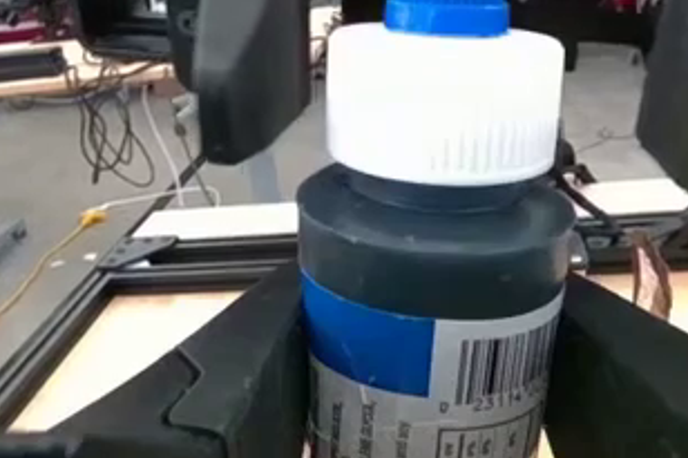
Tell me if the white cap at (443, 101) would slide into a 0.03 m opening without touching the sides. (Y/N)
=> Y.
